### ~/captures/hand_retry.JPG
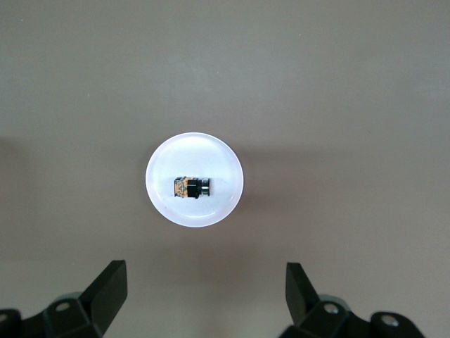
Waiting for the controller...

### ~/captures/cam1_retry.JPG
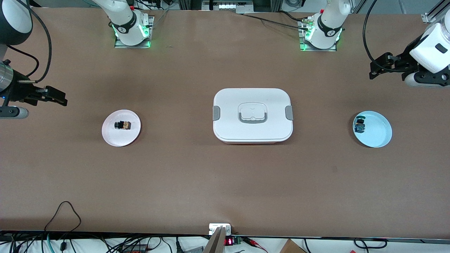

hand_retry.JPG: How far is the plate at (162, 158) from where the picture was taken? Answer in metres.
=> Estimated at 0.520 m.
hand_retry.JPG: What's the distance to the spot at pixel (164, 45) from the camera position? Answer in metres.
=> 0.480 m.
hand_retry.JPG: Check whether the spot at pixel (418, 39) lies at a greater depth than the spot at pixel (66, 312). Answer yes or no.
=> Yes.
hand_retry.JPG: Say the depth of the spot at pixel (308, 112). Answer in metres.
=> 0.508 m or so.
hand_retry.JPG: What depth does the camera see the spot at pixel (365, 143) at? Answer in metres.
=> 0.522 m or so.
